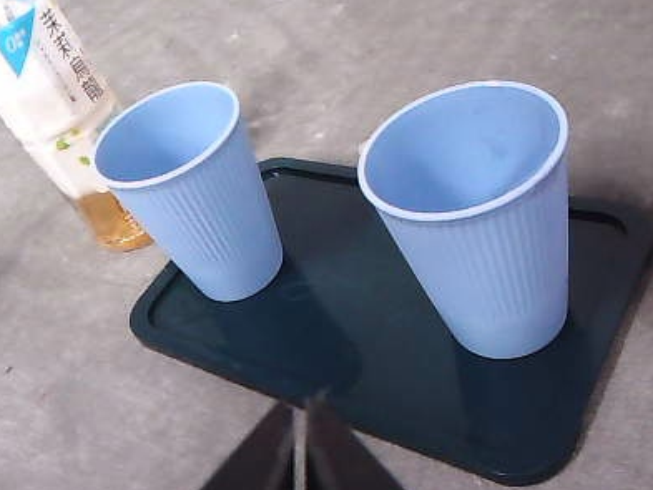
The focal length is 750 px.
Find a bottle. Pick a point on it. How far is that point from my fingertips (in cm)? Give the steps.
Where the fingertips would meet: at (301, 424), depth ≈ 12.3 cm
Bottle: at (14, 40), depth ≈ 40.5 cm
Forward = object depth - fingertip depth = 40.5 - 12.3 = 28.2 cm
Right of the fingertips ≈ -15.3 cm
Down from the fingertips ≈ -14.0 cm
Straight-line distance = √(forward² + right² + down²) = √(28.2² + (-15.3)² + (-14.0)²) = 35.0 cm
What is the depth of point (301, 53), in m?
0.61
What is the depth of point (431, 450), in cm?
32.5
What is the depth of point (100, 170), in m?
0.38
